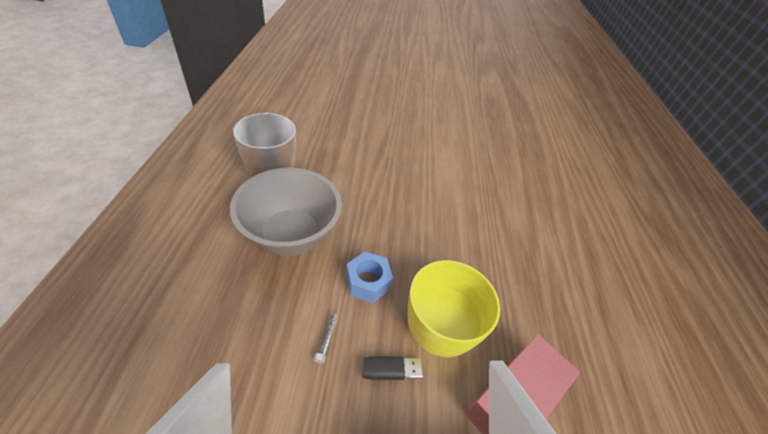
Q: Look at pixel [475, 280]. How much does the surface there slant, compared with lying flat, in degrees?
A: roughly 86°
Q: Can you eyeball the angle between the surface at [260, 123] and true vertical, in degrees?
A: roughly 2°
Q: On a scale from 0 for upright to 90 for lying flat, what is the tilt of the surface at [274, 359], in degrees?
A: roughly 90°
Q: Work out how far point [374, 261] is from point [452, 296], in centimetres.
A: roughly 6.6 cm
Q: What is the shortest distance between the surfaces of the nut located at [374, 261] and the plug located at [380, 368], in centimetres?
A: roughly 4.3 cm
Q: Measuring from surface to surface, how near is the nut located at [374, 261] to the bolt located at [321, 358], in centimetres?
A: roughly 2.1 cm
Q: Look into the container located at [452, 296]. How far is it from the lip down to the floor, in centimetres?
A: roughly 2.9 cm
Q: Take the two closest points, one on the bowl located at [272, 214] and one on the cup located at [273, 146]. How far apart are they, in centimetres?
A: roughly 1.2 cm
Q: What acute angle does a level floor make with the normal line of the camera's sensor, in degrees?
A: roughly 48°
